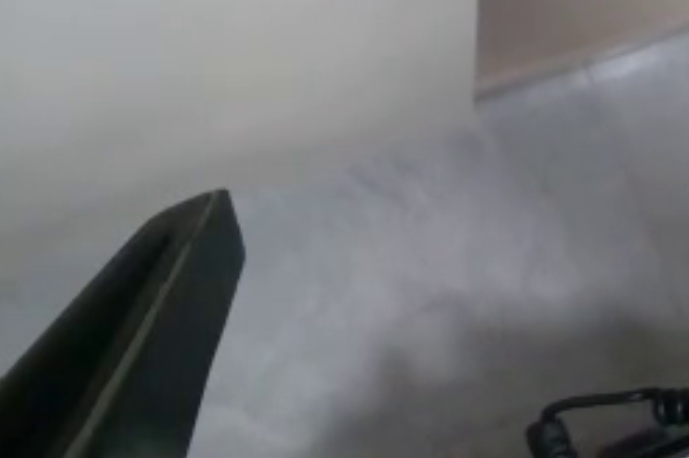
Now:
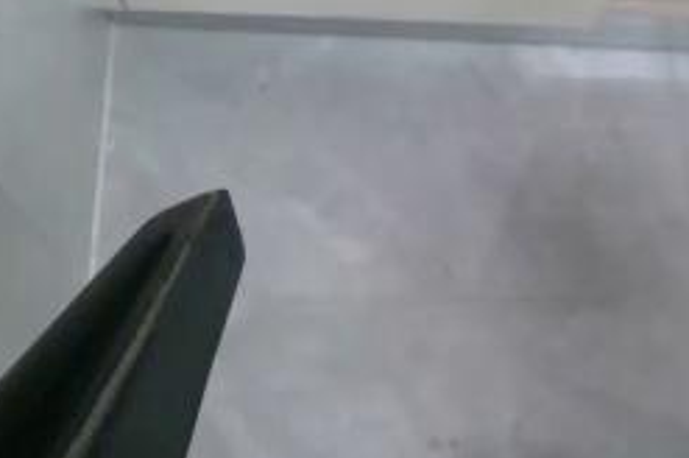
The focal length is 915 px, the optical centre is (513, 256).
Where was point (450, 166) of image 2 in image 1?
[368, 302]
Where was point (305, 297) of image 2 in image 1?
out of view
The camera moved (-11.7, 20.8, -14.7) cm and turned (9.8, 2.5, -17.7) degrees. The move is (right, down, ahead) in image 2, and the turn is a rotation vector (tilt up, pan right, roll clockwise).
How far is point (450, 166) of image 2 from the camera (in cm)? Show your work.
Same point in image 1: (368, 302)
Lens distortion: small
Corrected for the turn = (368, 302) rotated by (-9.8, -2.5, 17.7) degrees = (292, 406)
Disparity in y = 406 - 166 = 240 px
Pixels from centre = 406 - 256 = 150 px
Depth = (focal length · move down - pixels from centre · move ahead) / disparity = (915 · 20.8 - 150 · (-14.7)) / 240 = (19032 - (-2205)) / 240 = 21237 / 240 = 88.5 cm
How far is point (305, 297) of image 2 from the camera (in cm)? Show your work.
Same point in image 1: out of view, so can't triangulate
Depth by eye ≈ 82.2 cm
